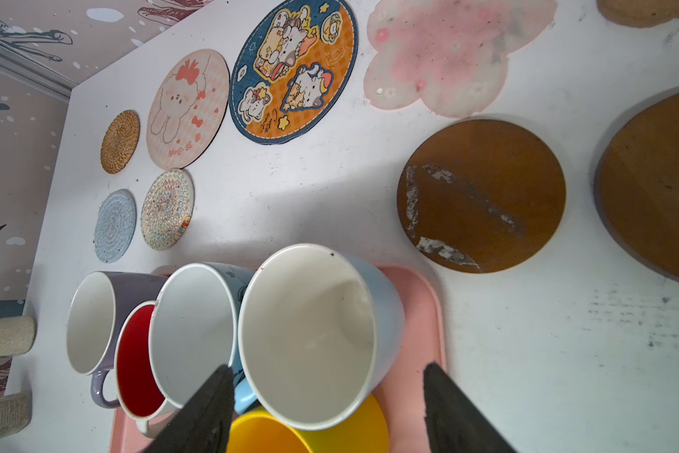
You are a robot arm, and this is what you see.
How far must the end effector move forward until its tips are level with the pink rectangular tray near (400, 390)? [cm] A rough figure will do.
7
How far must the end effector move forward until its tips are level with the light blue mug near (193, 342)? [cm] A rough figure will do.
8
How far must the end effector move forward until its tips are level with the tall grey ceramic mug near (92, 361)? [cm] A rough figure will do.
12
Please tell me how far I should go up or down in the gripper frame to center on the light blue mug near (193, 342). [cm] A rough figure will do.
down 8
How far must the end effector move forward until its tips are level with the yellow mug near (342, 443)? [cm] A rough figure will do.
2
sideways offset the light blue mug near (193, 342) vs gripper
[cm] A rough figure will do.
left 10
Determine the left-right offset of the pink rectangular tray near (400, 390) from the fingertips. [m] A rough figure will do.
right 0.05
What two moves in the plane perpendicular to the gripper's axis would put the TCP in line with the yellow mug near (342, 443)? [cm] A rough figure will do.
right 1, then down 8
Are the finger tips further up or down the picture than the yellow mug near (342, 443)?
up
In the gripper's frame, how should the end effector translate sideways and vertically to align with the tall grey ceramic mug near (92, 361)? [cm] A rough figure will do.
left 23, then down 14
